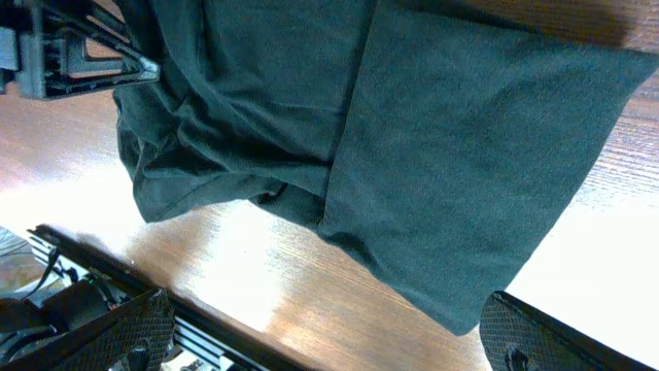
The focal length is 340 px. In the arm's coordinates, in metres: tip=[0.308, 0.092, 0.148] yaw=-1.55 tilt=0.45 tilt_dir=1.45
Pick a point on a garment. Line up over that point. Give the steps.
Garment: at (413, 134)
Where the gripper would land: (425, 166)
Offset right in the image ≈ -0.011 m
Offset up in the image ≈ 0.019 m
Image right, in the arm's axes = (cos(yaw), sin(yaw)) = (cos(-1.55), sin(-1.55)) = (0.021, -1.000)
Image up, in the arm's axes = (-sin(yaw), cos(yaw)) = (1.000, 0.021)
Move = offset right × image right + offset up × image up = -0.011 × (0.021, -1.000) + 0.019 × (1.000, 0.021) = (0.019, 0.011) m
Target = tip + move = (0.308, 0.092) + (0.019, 0.011) = (0.327, 0.103) m
Length of the move = √(0.019² + 0.011²) = 0.022 m
Already lined up (within 0.02 m)? 0.022 ≥ 0.02, so no
